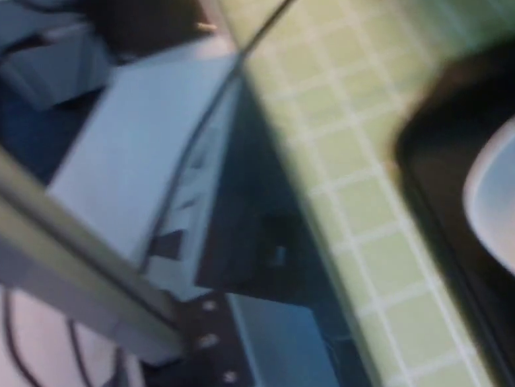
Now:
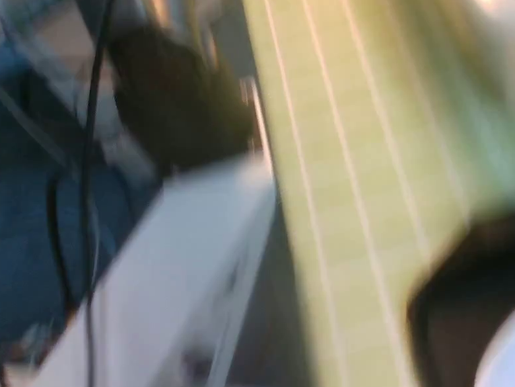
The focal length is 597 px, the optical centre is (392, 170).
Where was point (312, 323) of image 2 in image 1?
[295, 178]
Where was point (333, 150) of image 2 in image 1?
[290, 19]
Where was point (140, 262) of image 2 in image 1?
[96, 148]
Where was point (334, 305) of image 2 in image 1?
[314, 160]
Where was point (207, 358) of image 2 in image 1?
[175, 243]
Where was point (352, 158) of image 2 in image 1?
[311, 26]
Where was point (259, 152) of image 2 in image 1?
[211, 27]
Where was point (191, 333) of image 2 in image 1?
[160, 214]
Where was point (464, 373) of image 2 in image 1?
[446, 202]
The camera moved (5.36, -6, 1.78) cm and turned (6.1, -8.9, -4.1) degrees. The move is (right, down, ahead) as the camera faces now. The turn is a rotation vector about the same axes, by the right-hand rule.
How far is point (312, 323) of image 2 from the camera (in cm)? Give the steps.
Match in image 1: (295, 178)
Lens distortion: small
Without the rotation = (295, 178) rotated by (-6.1, 8.9, 4.1) degrees = (386, 238)
Disparity in y = 238 - 323 = -85 px
Pixels from centre = 238 - 170 = 68 px
Depth = (focal length * move down - pixels from centre * move ahead) / disparity = (597 * (-6) - 68 * 1.78) / (-85) = (-3582 - 121.04) / (-85) = -3703.04 / (-85) = 43.6 cm
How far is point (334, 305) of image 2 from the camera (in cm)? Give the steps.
Match in image 1: (314, 160)
Lens distortion: small
Without the rotation = (314, 160) rotated by (-6.1, 8.9, 4.1) degrees = (406, 221)
Disparity in y = 221 - 305 = -84 px
Pixels from centre = 221 - 170 = 51 px
Depth = (focal length * move down - pixels from centre * move ahead) / disparity = (597 * (-6) - 51 * 1.78) / (-84) = (-3582 - 90.78) / (-84) = -3672.78 / (-84) = 43.7 cm
